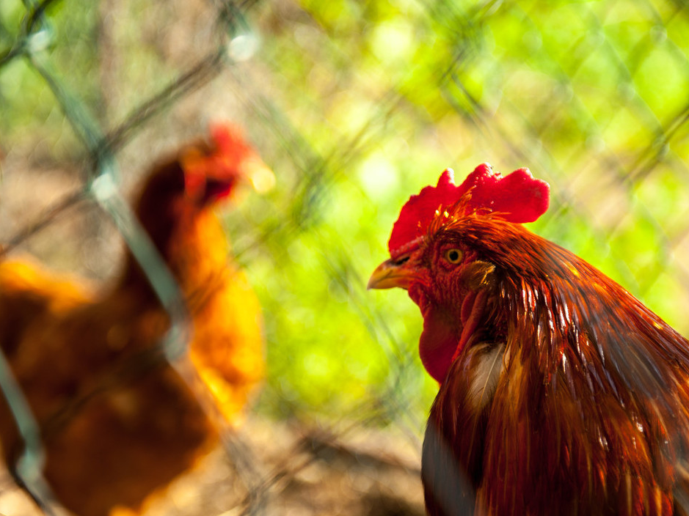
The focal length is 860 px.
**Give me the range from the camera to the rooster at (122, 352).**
24.3 inches

